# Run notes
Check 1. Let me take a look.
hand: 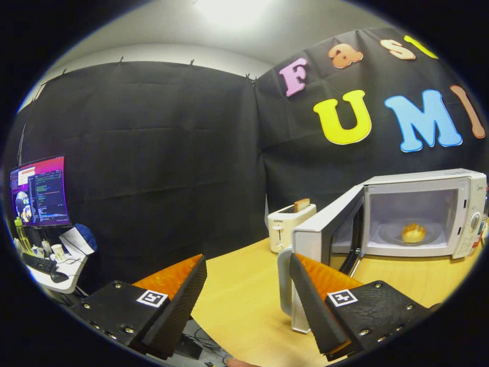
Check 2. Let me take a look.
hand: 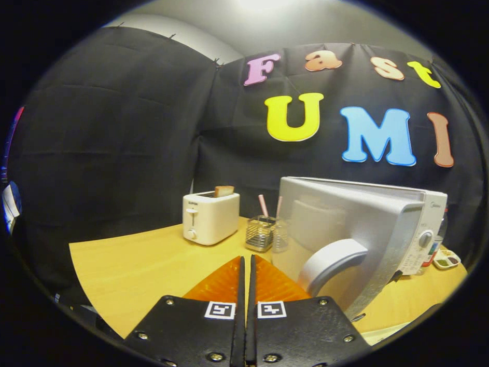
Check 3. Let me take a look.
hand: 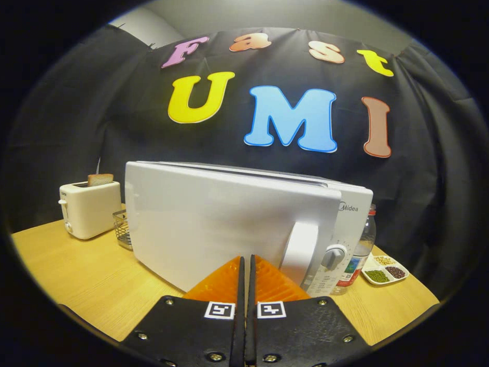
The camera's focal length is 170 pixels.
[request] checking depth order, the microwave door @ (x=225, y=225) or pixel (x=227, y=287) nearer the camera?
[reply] pixel (x=227, y=287)
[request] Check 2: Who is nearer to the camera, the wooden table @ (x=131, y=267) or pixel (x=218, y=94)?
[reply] the wooden table @ (x=131, y=267)
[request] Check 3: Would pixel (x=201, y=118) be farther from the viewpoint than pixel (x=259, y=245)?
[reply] yes
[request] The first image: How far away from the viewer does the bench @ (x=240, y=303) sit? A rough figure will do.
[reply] around 29 centimeters
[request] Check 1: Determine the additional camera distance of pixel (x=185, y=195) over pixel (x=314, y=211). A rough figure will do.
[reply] around 25 centimeters
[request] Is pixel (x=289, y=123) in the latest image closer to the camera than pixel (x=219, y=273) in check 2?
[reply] no
